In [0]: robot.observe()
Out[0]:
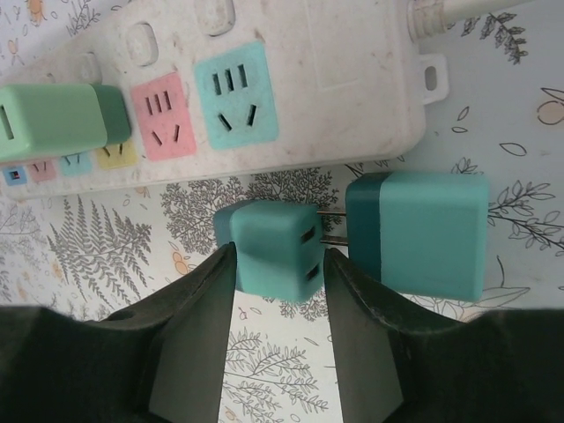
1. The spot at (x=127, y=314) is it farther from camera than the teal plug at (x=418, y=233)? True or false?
false
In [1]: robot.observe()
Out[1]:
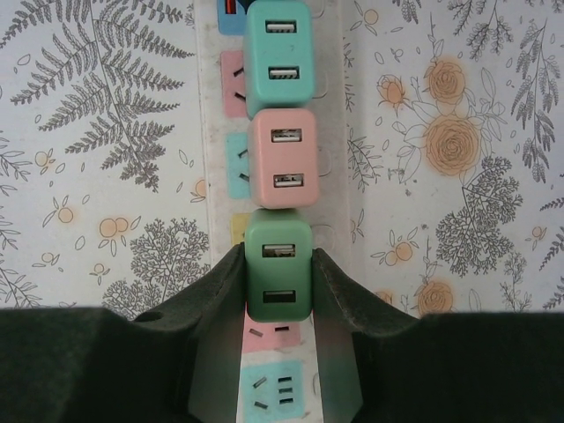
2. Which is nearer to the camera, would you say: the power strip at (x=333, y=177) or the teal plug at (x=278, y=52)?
the teal plug
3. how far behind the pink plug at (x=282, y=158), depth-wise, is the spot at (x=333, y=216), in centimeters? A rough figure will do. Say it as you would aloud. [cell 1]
five centimetres
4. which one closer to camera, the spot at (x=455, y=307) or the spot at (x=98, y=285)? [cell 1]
the spot at (x=98, y=285)
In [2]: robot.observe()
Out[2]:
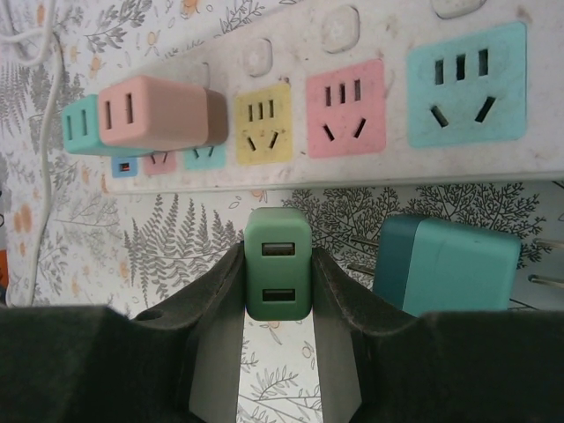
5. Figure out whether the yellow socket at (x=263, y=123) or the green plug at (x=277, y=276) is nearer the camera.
the green plug
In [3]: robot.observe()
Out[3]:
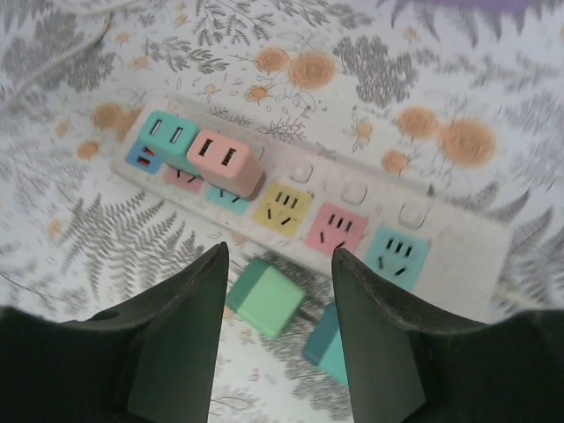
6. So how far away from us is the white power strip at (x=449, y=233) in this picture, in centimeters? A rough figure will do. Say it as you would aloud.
twenty-two centimetres
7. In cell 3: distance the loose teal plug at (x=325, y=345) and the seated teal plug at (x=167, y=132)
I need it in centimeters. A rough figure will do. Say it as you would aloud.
seventeen centimetres
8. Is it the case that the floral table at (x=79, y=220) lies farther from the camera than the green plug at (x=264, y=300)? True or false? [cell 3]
true
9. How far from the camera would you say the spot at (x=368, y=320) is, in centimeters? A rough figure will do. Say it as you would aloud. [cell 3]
nine centimetres
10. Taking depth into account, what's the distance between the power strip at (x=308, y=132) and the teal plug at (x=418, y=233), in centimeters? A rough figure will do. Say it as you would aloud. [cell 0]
five centimetres
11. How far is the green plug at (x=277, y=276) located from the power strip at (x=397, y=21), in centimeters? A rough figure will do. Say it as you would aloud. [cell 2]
ten centimetres
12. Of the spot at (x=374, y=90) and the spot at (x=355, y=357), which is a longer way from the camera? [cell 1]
the spot at (x=374, y=90)
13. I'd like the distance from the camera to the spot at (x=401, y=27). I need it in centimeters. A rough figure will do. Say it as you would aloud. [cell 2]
twelve centimetres
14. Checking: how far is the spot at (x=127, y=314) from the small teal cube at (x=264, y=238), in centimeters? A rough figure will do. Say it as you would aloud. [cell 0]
seven centimetres
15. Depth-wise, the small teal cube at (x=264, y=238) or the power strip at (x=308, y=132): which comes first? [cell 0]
the power strip
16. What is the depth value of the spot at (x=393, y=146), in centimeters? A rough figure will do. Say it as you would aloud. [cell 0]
ten centimetres
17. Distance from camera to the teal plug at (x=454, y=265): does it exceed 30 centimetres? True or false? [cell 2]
false
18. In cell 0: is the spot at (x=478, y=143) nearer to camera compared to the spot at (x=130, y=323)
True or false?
false
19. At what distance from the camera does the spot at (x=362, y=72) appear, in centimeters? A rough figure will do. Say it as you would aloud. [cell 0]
ten centimetres
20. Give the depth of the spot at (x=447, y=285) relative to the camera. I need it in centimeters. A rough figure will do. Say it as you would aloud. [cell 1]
twenty-four centimetres
